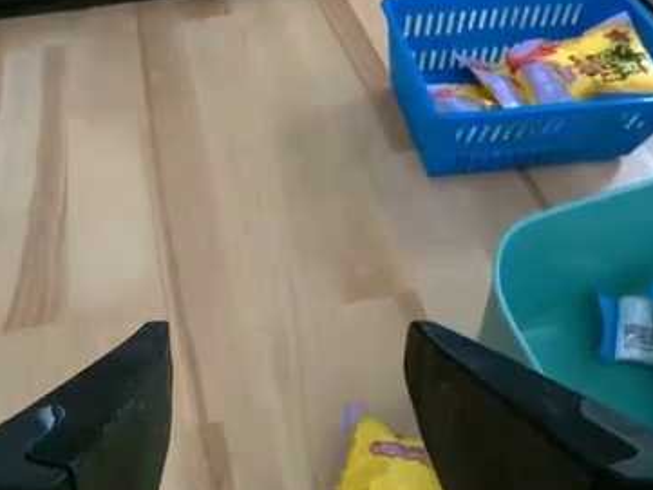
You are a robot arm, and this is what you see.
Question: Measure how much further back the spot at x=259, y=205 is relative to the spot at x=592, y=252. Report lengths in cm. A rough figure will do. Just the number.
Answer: 6

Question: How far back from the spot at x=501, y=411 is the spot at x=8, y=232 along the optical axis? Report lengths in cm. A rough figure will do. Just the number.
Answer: 23

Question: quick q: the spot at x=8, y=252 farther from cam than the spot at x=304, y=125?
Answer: No.

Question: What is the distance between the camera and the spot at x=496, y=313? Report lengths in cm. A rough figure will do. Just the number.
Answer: 22

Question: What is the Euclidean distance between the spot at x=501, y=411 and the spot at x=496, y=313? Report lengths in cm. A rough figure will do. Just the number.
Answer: 15

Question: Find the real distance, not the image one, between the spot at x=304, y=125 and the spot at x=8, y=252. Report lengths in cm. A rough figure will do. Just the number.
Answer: 19

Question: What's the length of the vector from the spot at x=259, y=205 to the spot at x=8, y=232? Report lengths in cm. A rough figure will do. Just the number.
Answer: 14

